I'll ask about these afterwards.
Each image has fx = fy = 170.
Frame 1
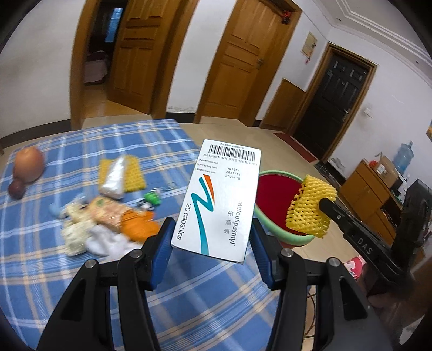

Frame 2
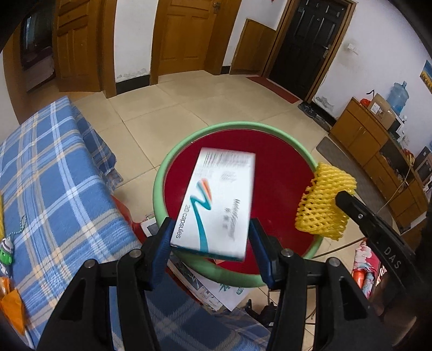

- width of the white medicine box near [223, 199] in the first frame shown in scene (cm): 4.8
